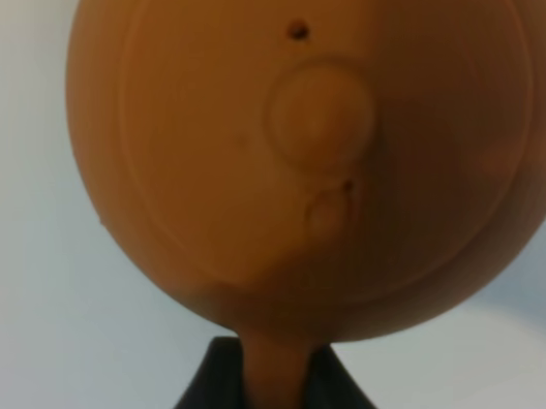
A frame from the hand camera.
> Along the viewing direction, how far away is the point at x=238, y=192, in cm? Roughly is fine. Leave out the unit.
9
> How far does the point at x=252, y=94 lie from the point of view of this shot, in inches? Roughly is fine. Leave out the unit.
3
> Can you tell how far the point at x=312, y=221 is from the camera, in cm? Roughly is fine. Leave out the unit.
9
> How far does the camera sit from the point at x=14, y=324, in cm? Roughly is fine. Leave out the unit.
29
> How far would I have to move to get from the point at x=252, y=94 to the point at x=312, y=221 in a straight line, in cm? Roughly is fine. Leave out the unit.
2
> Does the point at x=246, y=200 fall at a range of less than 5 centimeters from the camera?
No
